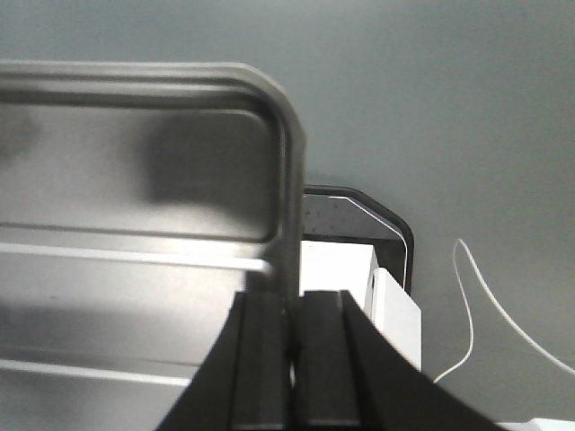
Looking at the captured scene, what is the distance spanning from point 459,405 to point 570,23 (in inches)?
38.24

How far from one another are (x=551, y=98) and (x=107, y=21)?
4.130 feet

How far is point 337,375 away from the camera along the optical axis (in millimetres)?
92

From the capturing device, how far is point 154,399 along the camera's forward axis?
0.579ft

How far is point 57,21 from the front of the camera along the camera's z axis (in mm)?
1445

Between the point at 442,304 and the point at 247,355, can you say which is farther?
the point at 442,304

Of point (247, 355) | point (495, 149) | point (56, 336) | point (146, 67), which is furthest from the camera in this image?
point (495, 149)

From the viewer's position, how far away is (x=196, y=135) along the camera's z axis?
13.9 centimetres

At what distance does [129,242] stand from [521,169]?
3.007 ft

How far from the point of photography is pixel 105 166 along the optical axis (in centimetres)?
14.8

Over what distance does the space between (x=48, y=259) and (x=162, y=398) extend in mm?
69

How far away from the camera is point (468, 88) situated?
86.6 centimetres

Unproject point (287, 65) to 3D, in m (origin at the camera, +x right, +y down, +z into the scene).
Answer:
(-0.001, -0.314, 1.034)

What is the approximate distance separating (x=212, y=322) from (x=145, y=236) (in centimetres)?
4.0

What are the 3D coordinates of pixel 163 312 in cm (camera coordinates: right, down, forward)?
(-4.6, 4.2, 16.7)

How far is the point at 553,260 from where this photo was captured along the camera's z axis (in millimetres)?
961

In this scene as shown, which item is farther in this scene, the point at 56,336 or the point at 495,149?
the point at 495,149

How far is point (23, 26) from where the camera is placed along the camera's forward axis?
1.47 meters

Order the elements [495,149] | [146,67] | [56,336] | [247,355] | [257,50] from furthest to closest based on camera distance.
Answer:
[257,50] > [495,149] > [56,336] > [146,67] > [247,355]

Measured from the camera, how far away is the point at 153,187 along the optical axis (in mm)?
148

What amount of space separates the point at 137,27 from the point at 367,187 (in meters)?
0.89

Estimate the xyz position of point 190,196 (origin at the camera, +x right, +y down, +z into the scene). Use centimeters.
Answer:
(-3.2, -0.2, 14.7)
